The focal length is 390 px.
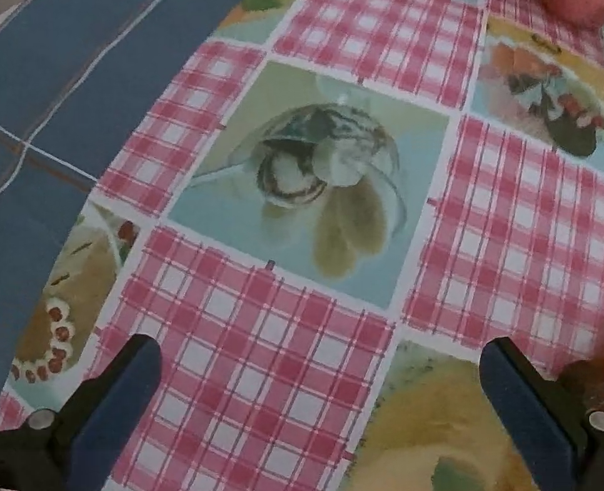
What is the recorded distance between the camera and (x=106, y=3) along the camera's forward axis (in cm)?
25.3

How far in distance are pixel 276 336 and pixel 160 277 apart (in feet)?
0.201

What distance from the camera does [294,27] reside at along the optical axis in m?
0.223

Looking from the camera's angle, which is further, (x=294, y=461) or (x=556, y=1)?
(x=556, y=1)

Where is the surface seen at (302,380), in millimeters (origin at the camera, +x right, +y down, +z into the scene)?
(0, 57, 155)

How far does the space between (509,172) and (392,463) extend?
0.516ft

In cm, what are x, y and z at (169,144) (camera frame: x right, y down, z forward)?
(-7.3, -5.5, 19.7)

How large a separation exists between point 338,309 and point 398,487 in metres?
0.085

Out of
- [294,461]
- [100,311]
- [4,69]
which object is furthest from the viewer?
[4,69]

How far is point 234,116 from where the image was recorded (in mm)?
201

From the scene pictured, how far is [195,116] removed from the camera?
0.665 feet

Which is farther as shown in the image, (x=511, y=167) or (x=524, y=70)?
(x=524, y=70)

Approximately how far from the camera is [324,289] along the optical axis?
16.8cm

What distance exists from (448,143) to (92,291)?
0.199 meters

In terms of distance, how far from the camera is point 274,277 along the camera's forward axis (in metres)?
0.170

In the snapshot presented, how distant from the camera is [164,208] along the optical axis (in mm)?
183

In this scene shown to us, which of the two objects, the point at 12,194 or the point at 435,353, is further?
the point at 12,194

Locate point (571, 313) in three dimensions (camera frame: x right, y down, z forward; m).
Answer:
(0.135, 0.037, 0.158)

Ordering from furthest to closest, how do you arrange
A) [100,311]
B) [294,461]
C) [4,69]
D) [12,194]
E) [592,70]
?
1. [4,69]
2. [592,70]
3. [12,194]
4. [100,311]
5. [294,461]

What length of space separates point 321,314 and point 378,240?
4.3 centimetres

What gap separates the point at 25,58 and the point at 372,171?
30.3 cm

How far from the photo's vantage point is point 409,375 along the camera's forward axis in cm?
15.4

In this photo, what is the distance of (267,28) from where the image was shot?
0.734 ft
